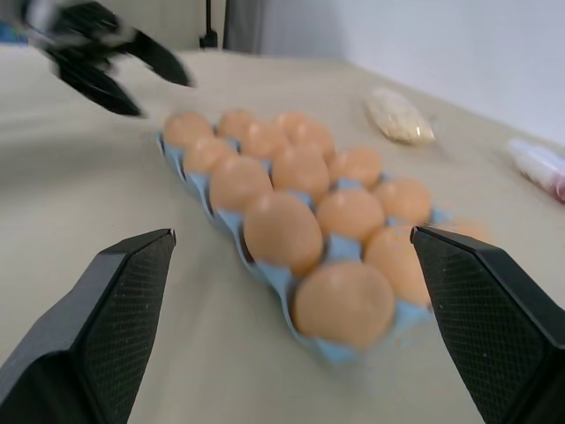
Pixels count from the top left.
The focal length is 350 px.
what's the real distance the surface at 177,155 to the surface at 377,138 28.7 cm.
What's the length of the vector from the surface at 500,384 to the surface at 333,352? 10.6 cm.
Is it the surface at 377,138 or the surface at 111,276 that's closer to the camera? The surface at 111,276.
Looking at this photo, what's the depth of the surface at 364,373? 16.9 cm.
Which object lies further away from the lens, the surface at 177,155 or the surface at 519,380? The surface at 177,155.
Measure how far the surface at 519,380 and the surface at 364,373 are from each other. 11.9 cm.
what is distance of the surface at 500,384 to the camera 6.5 cm.
